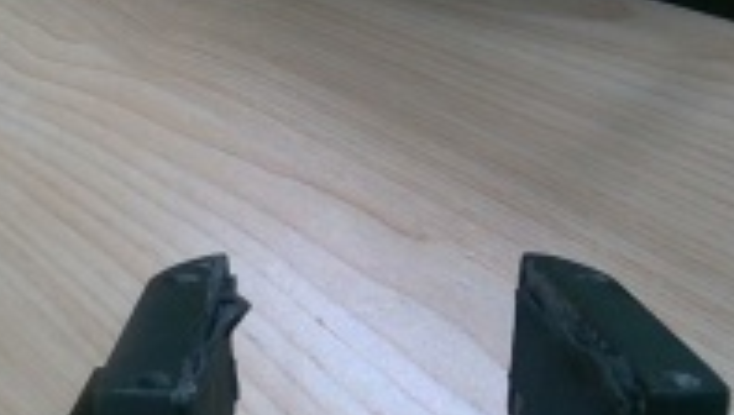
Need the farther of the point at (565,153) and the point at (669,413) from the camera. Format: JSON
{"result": "point at (565,153)"}
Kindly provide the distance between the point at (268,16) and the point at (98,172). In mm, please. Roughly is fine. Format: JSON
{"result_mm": 78}
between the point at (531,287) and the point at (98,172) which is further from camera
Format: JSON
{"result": "point at (98,172)"}
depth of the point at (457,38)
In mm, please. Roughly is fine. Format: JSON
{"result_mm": 252}
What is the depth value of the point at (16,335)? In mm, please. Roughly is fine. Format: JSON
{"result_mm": 218}
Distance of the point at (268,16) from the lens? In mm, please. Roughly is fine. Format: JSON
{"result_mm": 276}
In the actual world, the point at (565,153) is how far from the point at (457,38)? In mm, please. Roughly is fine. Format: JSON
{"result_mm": 55}
